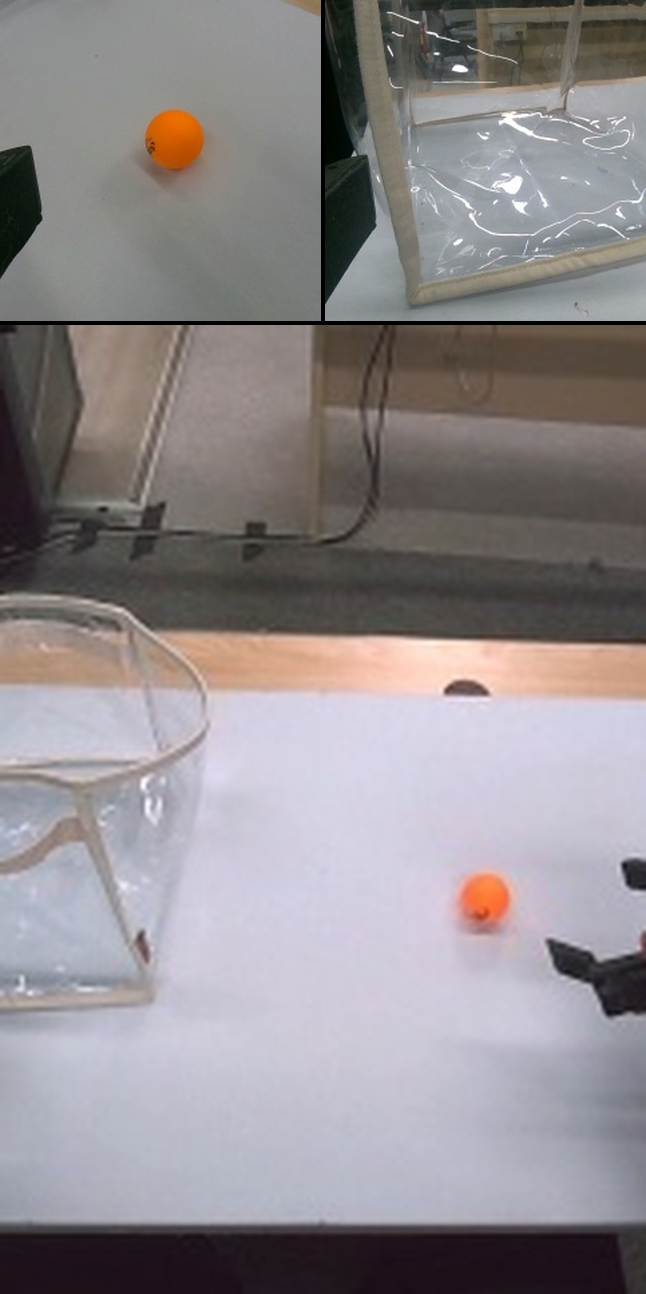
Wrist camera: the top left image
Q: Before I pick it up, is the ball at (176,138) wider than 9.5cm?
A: No.
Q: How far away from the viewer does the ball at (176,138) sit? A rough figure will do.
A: Around 19cm.
